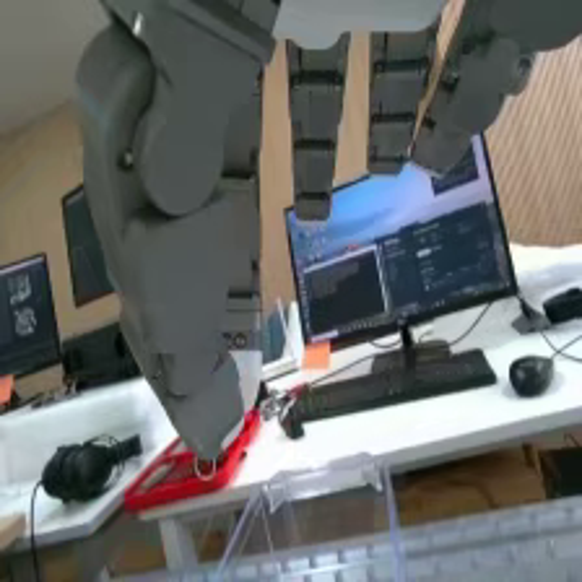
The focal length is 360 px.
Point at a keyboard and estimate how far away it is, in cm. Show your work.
Pixel: (458, 372)
Opposite edges: (292, 409), (488, 366)
Apparent size = sqrt((488 - 292)^2 + (409 - 366)^2) = 201 px
Real size ≈ 41.8 cm
Depth = focal length * real size / apparent size = 360 * 41.8 / 201 = 74.9 cm
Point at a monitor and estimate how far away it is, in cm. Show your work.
Pixel: (411, 248)
Opposite edges: (294, 278), (500, 213)
Apparent size = sqrt((500 - 294)^2 + (278 - 213)^2) = 216 px
Real size ≈ 53.0 cm
Depth = focal length * real size / apparent size = 360 * 53.0 / 216 = 88.3 cm
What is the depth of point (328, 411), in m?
0.763
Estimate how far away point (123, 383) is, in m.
0.995
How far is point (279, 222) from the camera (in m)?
2.727
